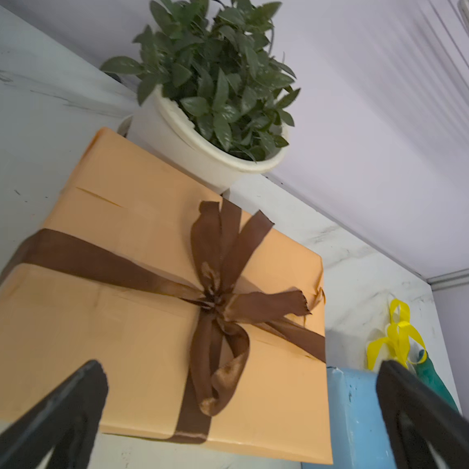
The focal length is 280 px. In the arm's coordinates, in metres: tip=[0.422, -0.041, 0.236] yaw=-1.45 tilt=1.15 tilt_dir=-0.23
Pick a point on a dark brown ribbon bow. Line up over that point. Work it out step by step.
Dark brown ribbon bow: pixel (221, 295)
Spot straight below the gripper: (158, 386)
Gap right in the image ≈ 0.031 m
Gap up in the image ≈ 0.050 m
Image right, in the arm's axes = (cos(yaw), sin(yaw)) = (cos(-1.45), sin(-1.45)) = (0.121, -0.993)
Image up, in the arm's axes = (-sin(yaw), cos(yaw)) = (0.993, 0.121)
Move = gap right * image right + gap up * image up = 0.031 * (0.121, -0.993) + 0.050 * (0.993, 0.121) = (0.053, -0.025) m
Target = tip + move = (0.422, -0.041) + (0.053, -0.025) = (0.475, -0.066) m
Distance to move = sqrt(0.053^2 + (-0.025)^2) = 0.059 m
Lined up before moving (within 0.02 m)? 0.059 >= 0.02, so no
